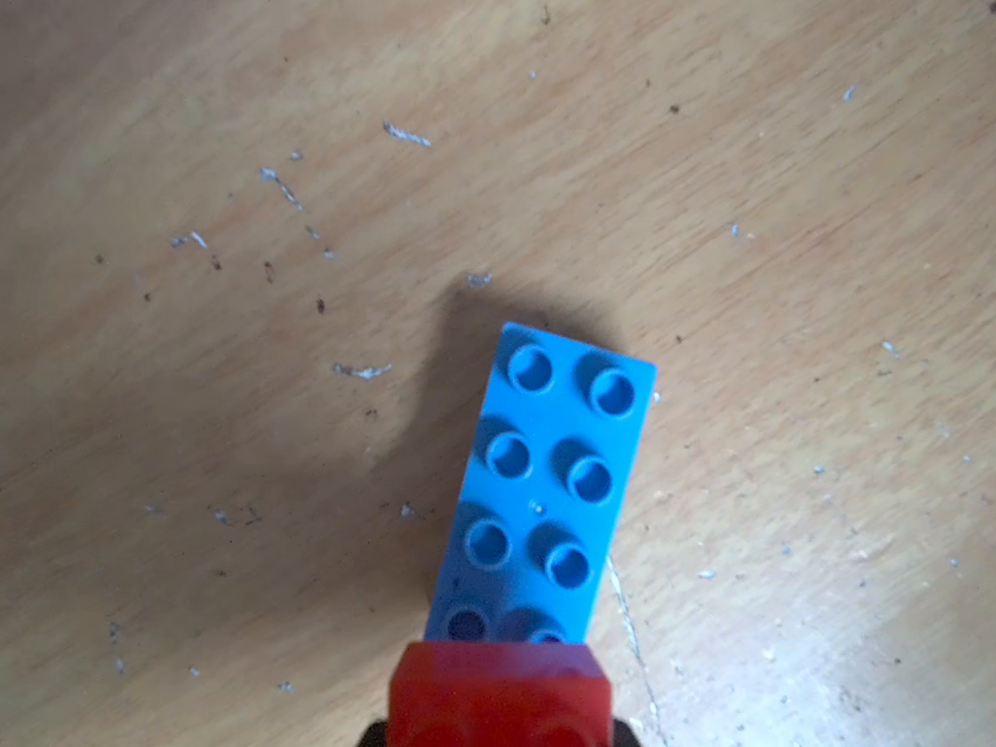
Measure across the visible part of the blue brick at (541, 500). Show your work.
Physical size: about 3.0 cm
Endpoints: (464, 480), (616, 520)
Size in pixels = sqrt((616 - 464)^2 + (520 - 480)^2) = 157 px
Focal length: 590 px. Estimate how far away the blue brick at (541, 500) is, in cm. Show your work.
Depth = focal length * physical size / size in pixels = 590 * 3.0 / 157 = 11.3 cm
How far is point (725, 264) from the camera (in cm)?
13.3
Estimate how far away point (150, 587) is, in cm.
13.4
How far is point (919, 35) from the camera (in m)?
0.131
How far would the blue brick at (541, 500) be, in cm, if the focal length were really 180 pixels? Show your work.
Depth = focal length * physical size / size in pixels = 180 * 3.0 / 157 = 3.4 cm
